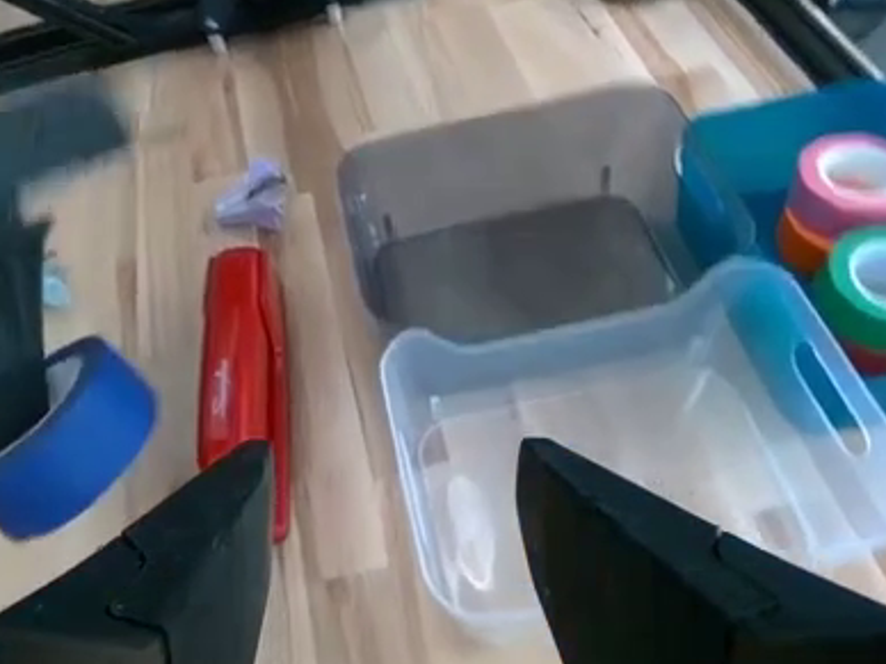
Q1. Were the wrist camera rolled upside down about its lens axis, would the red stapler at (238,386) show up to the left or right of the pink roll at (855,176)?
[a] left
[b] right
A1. b

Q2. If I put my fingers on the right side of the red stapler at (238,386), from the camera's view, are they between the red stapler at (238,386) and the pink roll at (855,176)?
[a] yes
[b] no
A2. a

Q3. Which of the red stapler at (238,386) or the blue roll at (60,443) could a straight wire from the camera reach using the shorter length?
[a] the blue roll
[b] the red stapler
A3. a

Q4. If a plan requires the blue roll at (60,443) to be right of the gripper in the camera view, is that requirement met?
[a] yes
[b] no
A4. b

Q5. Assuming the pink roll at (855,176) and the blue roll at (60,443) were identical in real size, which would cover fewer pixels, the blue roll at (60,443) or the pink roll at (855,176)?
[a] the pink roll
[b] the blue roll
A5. a

